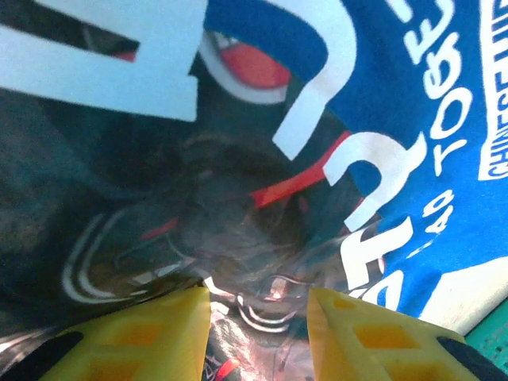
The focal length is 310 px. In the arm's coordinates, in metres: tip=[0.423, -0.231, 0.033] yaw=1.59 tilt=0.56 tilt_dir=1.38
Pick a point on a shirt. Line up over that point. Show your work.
Shirt: pixel (413, 159)
Spot straight below the gripper: (253, 296)
Error right in the image ~ 0.066 m
Error up in the image ~ 0.029 m
Image right, in the arm's axes = (cos(yaw), sin(yaw)) = (cos(1.59), sin(1.59)) = (-0.019, 1.000)
Image up, in the arm's axes = (-sin(yaw), cos(yaw)) = (-1.000, -0.019)
Move = error right * image right + error up * image up = 0.066 * (-0.019, 1.000) + 0.029 * (-1.000, -0.019) = (-0.030, 0.065) m
Goal = tip + move = (0.423, -0.231) + (-0.030, 0.065) = (0.393, -0.166) m
Distance to move = sqrt((-0.030)**2 + 0.065**2) = 0.072 m
Lined up to begin with (within 0.02 m)? 0.072 >= 0.02, so no
